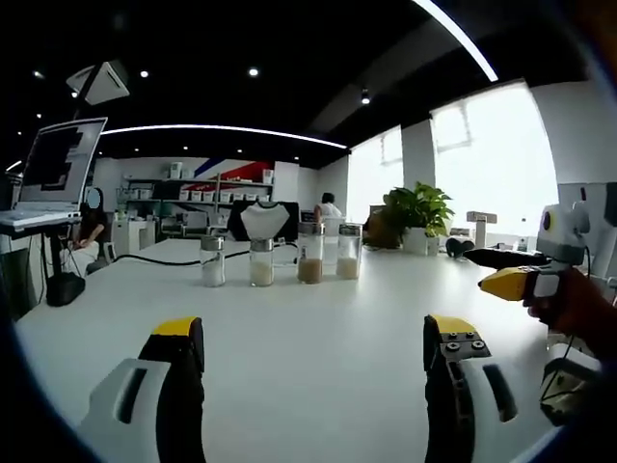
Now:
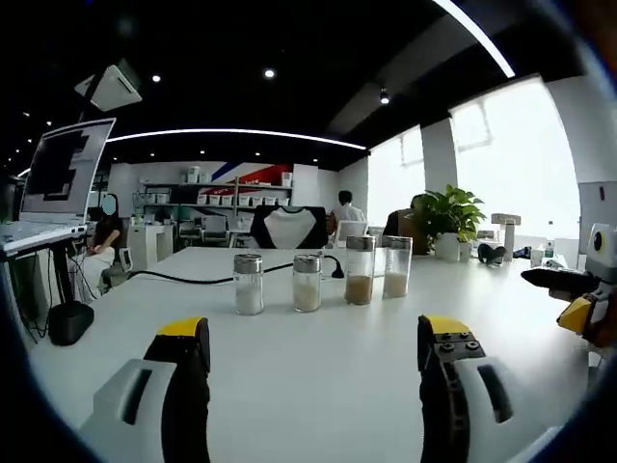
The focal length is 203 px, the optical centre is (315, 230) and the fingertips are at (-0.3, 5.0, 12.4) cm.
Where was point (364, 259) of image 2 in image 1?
[316, 244]
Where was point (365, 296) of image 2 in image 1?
[316, 276]
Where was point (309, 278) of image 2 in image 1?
[264, 256]
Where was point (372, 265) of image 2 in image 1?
[322, 248]
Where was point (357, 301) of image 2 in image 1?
[308, 280]
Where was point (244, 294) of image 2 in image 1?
[208, 269]
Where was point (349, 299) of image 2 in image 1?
[301, 278]
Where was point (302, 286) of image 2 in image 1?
[258, 264]
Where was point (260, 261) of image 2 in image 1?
[221, 240]
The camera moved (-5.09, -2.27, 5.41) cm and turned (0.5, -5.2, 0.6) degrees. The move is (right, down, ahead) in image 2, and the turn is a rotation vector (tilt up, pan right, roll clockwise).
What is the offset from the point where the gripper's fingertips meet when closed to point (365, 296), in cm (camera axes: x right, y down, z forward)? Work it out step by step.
In image 1: (316, 276)
Lens distortion: too large to triangulate
Estimated depth: about 33.9 cm
Right of the camera: about 9.0 cm
Down from the camera: about 11.7 cm
From the fingertips = (right, down, depth) - fingertips = (9.0, 11.7, 33.9) - (-0.3, 5.0, 12.4) = (9.3, 6.7, 21.5) cm
If I closed now, would that point be between the fingertips? no
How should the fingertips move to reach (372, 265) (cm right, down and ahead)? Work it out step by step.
In image 1: (322, 248)
Lens distortion: too large to triangulate
Estimated depth: about 34.6 cm
Right of the camera: about 10.1 cm
Down from the camera: about 6.2 cm
From the fingertips = (right, down, depth) - fingertips = (10.1, 6.2, 34.6) - (-0.3, 5.0, 12.4) = (10.4, 1.2, 22.2) cm
If I closed now, would that point be between the fingertips? no
